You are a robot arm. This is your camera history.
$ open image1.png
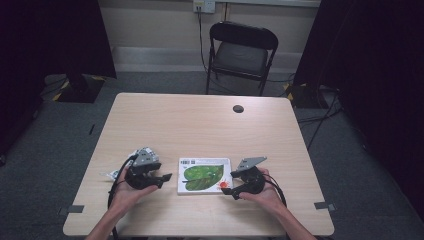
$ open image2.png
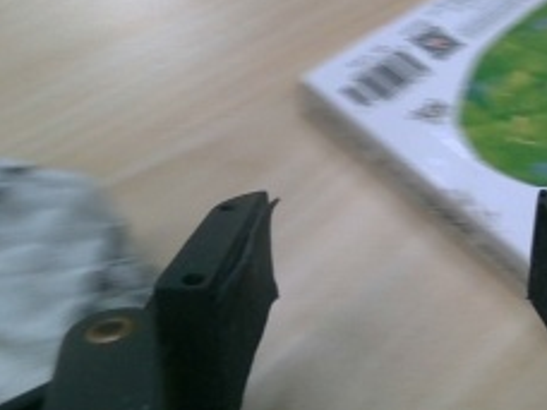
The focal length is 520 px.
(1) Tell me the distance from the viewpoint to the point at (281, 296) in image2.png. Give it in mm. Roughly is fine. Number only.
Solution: 148
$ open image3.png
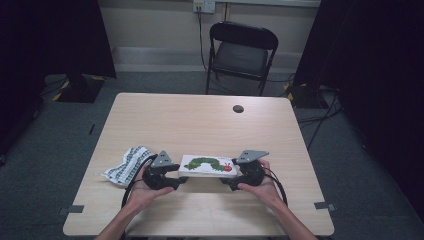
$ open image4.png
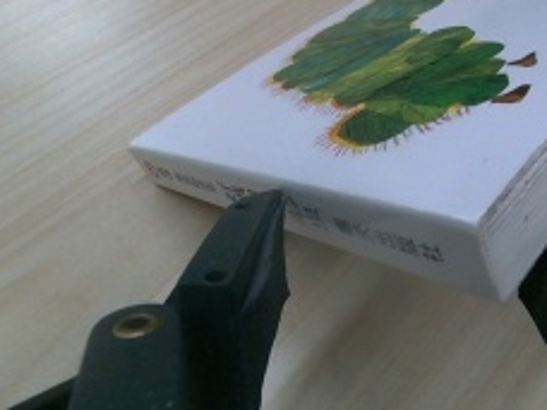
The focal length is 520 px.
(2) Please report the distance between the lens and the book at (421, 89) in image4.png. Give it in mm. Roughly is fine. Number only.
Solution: 104
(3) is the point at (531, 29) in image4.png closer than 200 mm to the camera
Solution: Yes
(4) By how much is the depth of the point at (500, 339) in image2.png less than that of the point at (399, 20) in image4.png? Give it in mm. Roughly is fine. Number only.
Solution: 31
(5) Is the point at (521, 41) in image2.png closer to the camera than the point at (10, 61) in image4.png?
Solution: Yes
